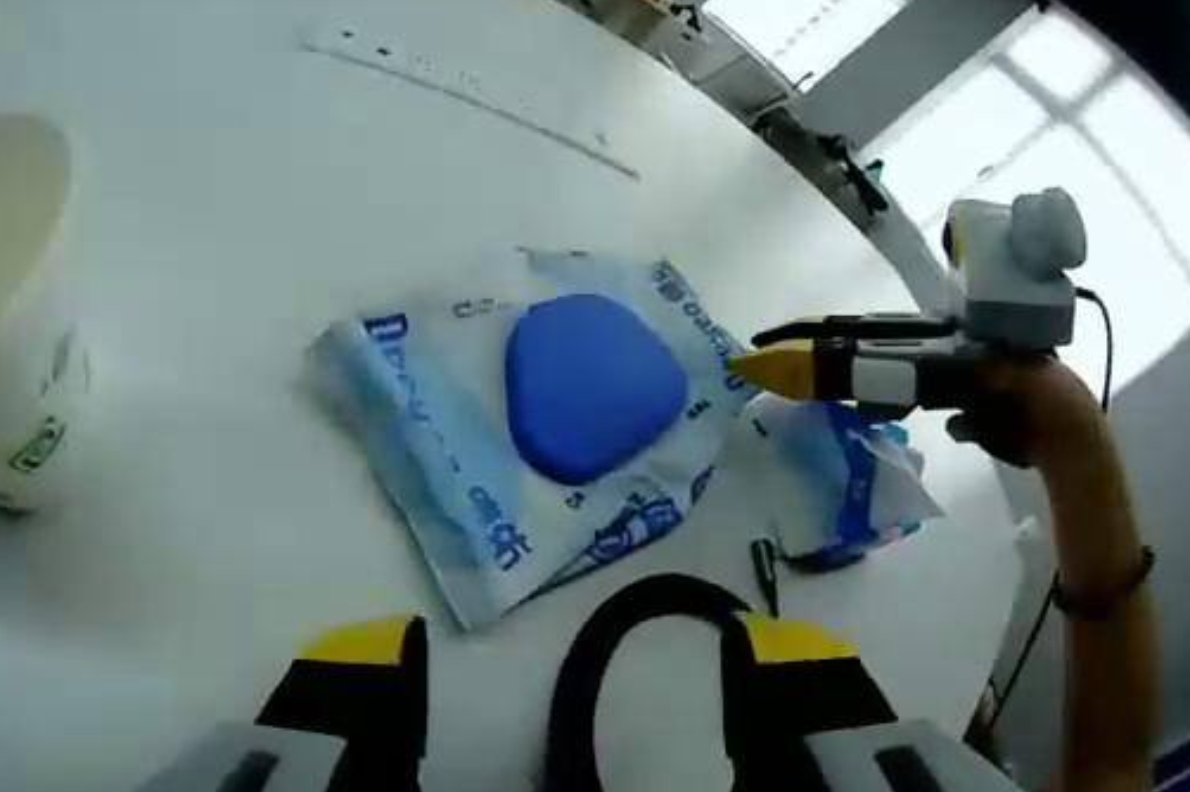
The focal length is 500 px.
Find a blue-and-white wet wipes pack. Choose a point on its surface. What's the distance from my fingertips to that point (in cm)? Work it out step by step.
Where the fingertips would meet: pixel (579, 578), depth ≈ 12.4 cm
Blue-and-white wet wipes pack: pixel (408, 368), depth ≈ 18.0 cm
Ahead = object depth − fingertip depth = 18.0 − 12.4 = 5.6 cm
Right of the fingertips ≈ -6.5 cm
Down from the fingertips ≈ -5.7 cm
Straight-line distance = √(ahead² + right² + down²) = √(5.6² + (-6.5)² + (-5.7)²) = 10.3 cm
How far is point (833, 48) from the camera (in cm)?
258.5
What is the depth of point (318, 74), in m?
0.25
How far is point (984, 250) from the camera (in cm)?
18.8
